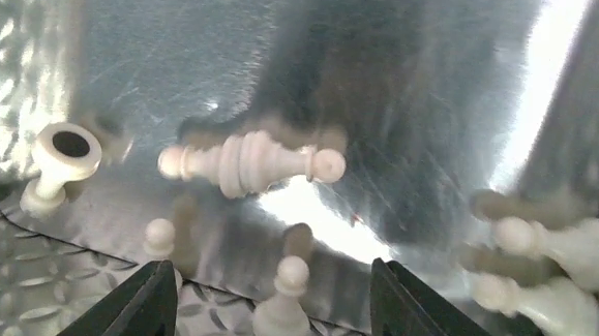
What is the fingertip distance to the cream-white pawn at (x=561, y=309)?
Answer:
roughly 7.9cm
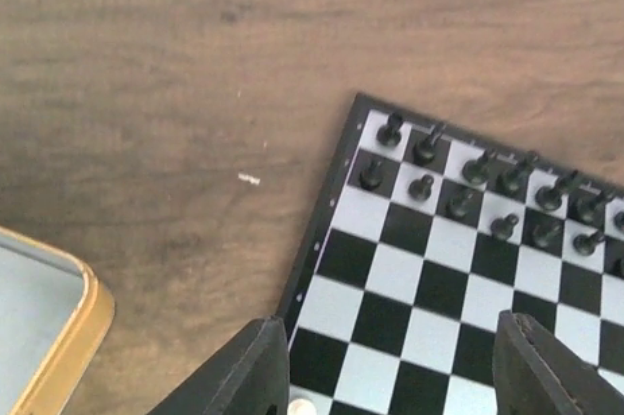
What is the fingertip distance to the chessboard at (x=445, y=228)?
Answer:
roughly 26.4cm
